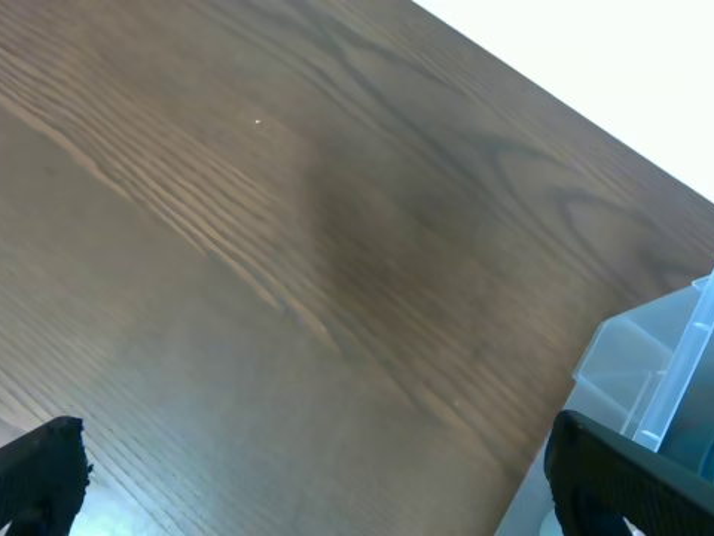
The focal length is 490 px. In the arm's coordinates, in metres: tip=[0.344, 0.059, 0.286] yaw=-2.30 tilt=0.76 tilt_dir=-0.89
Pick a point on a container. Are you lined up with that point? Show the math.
Container: at (661, 358)
Going straight down, the gripper lands at: (247, 420)
Offset right in the image ≈ 0.266 m
Offset up in the image ≈ 0.040 m
Image right, in the arm's axes = (cos(yaw), sin(yaw)) = (cos(-2.30), sin(-2.30)) = (-0.666, -0.746)
Image up, in the arm's axes = (-sin(yaw), cos(yaw)) = (0.746, -0.666)
Move = offset right × image right + offset up × image up = 0.266 × (-0.666, -0.746) + 0.040 × (0.746, -0.666) = (-0.147, -0.225) m
New position = tip + move = (0.344, 0.059) + (-0.147, -0.225) = (0.197, -0.166) m
Length of the move = √((-0.147)² + (-0.225)²) = 0.269 m
Lined up (within 0.02 m)? 0.269 ≥ 0.02, so no
